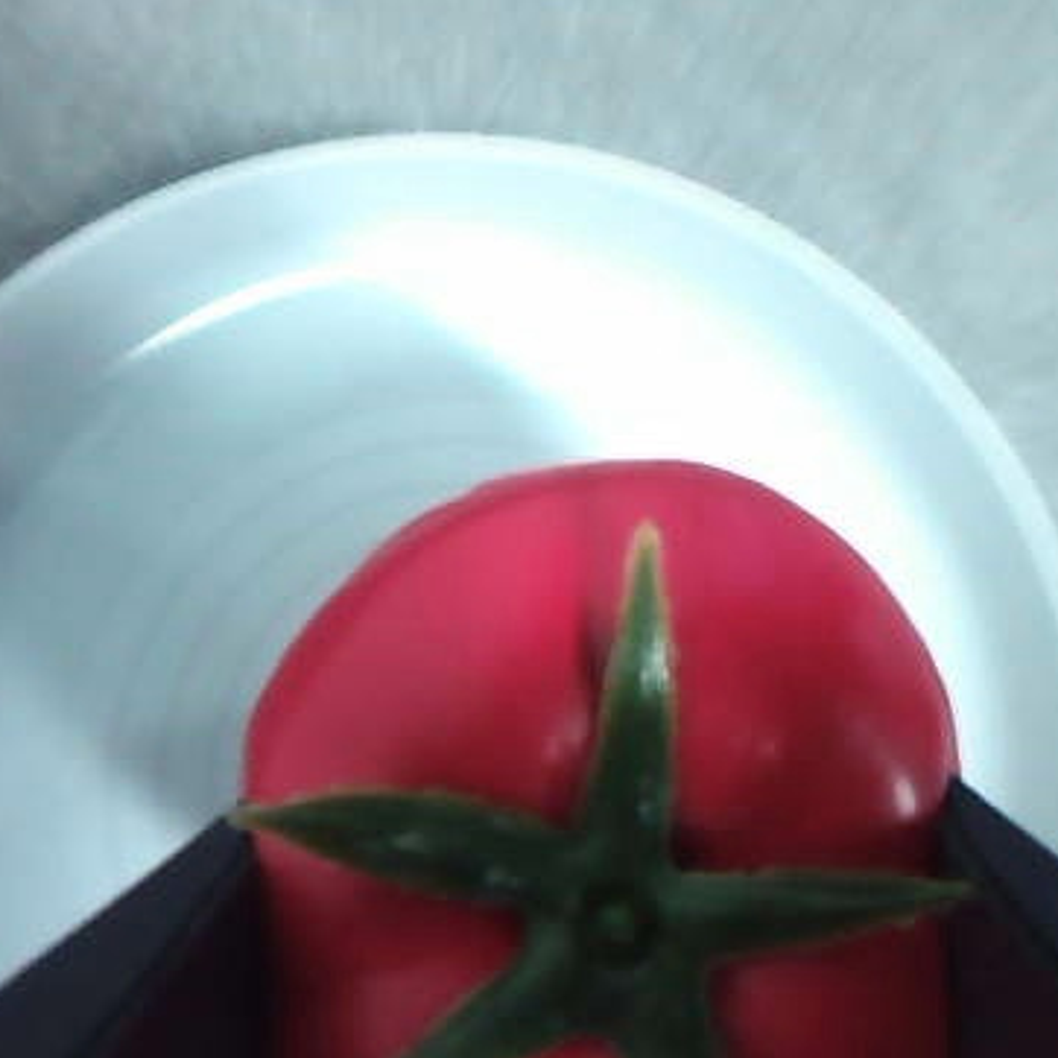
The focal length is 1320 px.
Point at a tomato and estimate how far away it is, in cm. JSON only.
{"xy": [667, 606], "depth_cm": 10.2}
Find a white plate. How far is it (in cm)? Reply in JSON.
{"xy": [51, 574], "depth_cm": 19.4}
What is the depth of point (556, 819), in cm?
9.6
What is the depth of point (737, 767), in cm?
9.7
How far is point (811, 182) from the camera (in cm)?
22.8
